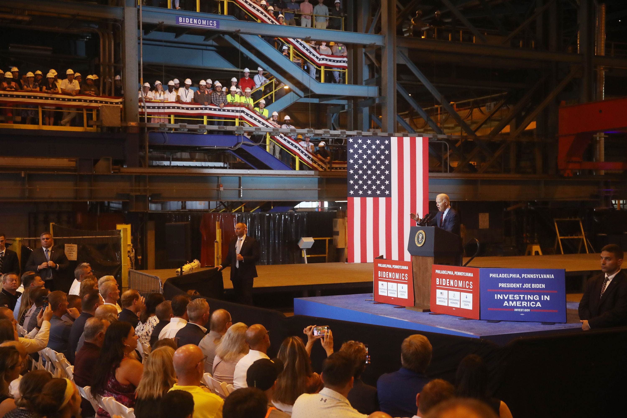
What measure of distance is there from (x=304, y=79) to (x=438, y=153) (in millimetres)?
9052

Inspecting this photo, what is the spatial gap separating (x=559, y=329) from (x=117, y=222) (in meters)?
15.0

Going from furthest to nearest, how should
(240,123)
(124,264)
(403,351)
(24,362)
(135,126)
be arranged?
(240,123), (135,126), (124,264), (24,362), (403,351)

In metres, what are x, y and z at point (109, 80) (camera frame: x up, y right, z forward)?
(4.27, -6.77, 18.81)

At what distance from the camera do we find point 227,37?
21.2 metres

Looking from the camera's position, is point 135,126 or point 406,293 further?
point 135,126

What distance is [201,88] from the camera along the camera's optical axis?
65.7ft

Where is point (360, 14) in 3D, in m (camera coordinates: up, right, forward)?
(8.01, 1.91, 23.34)

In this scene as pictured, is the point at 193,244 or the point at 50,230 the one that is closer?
the point at 50,230

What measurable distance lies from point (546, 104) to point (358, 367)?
2204 centimetres

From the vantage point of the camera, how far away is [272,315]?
7.08m

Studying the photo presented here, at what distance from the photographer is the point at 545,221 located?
2495 cm

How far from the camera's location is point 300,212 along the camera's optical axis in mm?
21359

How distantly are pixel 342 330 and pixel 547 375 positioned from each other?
215 centimetres

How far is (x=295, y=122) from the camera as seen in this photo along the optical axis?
1236 inches

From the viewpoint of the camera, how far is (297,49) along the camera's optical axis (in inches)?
893

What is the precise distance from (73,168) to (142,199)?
2288 millimetres

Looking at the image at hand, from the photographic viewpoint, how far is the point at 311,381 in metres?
4.79

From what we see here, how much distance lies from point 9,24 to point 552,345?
1896 cm

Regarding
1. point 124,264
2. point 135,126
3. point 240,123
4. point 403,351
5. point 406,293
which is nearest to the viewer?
point 403,351

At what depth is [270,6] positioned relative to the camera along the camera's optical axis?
21875 mm

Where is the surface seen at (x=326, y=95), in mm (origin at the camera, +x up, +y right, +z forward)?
(4540, 538, 22656)

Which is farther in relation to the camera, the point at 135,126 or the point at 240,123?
the point at 240,123
